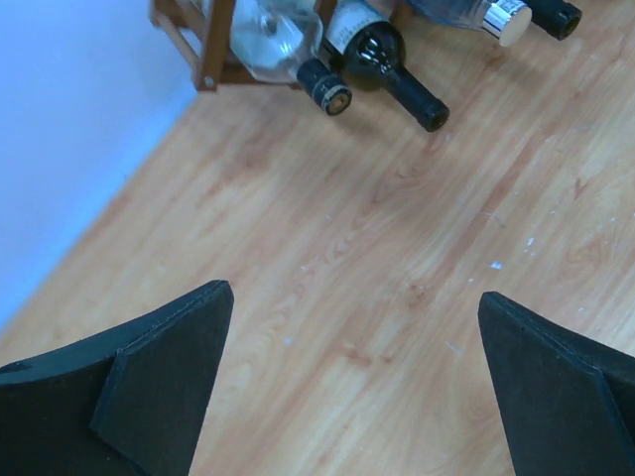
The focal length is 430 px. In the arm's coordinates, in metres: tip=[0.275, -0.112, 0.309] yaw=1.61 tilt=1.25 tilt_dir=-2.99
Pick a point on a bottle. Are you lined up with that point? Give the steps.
Bottle: at (276, 29)
Going straight down, the gripper lands at: (454, 366)
Offset right in the image ≈ -0.119 m
Offset up in the image ≈ 0.280 m
Image right, in the arm's axes = (cos(yaw), sin(yaw)) = (cos(1.61), sin(1.61)) = (-0.039, 0.999)
Image up, in the arm's axes = (-sin(yaw), cos(yaw)) = (-0.999, -0.039)
Move = offset right × image right + offset up × image up = -0.119 × (-0.039, 0.999) + 0.280 × (-0.999, -0.039) = (-0.275, -0.130) m
New position = tip + move = (0.275, -0.112) + (-0.275, -0.130) = (0.000, -0.242) m
Distance to move = √((-0.275)² + (-0.130)²) = 0.304 m
Lined up (within 0.02 m)? 0.304 ≥ 0.02, so no
